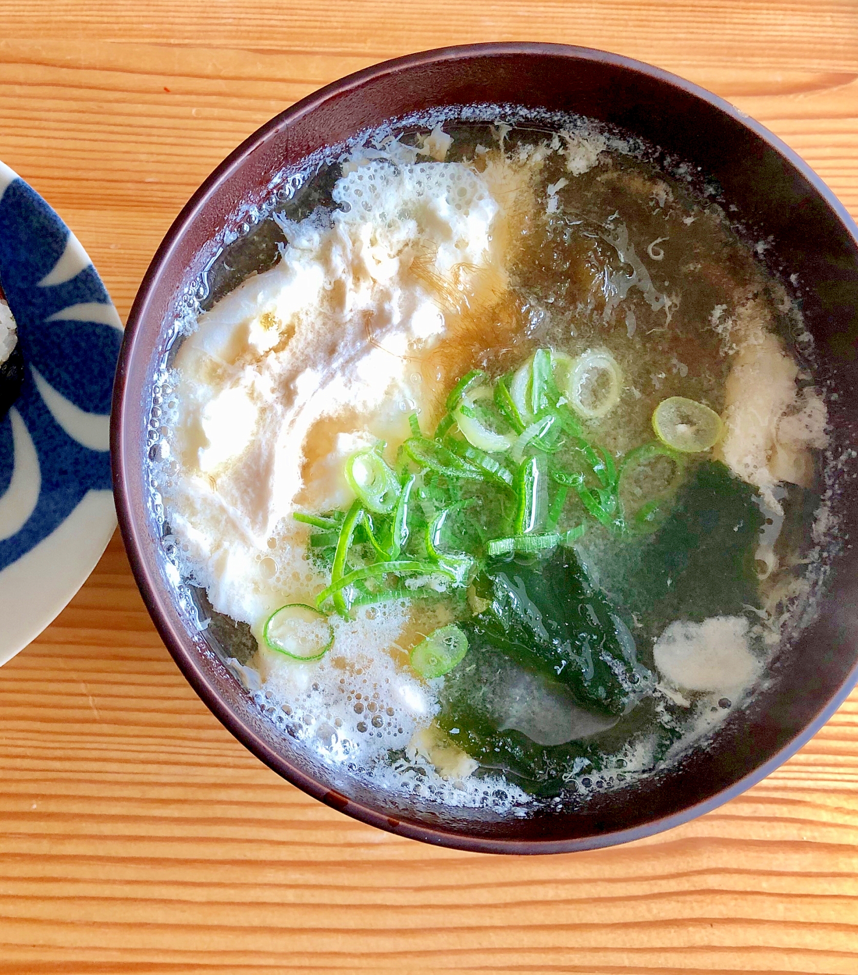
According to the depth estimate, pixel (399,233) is 0.154 meters from the camera.
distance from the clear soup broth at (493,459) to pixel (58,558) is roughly 0.065 meters
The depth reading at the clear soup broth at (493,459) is 0.152 meters.
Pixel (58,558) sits 0.152 meters from the camera.
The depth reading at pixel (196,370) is 0.148 meters.
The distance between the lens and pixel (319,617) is 0.149 meters.
